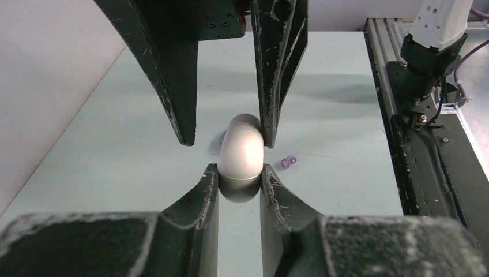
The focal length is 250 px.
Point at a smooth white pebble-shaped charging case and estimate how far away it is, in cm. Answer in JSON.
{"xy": [240, 163], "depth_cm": 12.5}
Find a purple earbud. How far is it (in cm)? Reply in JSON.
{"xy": [289, 161], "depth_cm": 45.8}
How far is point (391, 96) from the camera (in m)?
0.539
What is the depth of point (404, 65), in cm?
57.5
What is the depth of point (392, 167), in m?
0.443
